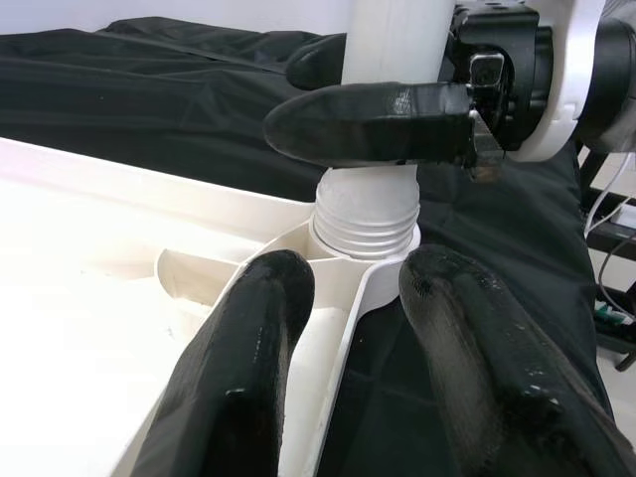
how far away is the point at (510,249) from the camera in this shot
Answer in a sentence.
The camera sees the point at (510,249) at a depth of 26.4 cm.
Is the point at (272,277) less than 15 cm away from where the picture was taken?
Yes.
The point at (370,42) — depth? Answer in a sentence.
Seen from the camera, the point at (370,42) lies at a depth of 14.2 cm.
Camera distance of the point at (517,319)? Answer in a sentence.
The point at (517,319) is at a depth of 6.5 cm.
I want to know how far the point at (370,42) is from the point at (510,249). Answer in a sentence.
A straight line from the point at (370,42) to the point at (510,249) would be 17.8 cm long.
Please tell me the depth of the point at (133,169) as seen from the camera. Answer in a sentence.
The depth of the point at (133,169) is 22.5 cm.
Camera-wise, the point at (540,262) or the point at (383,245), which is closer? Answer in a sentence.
In the comparison between the point at (540,262) and the point at (383,245), the closer to the camera is the point at (383,245).
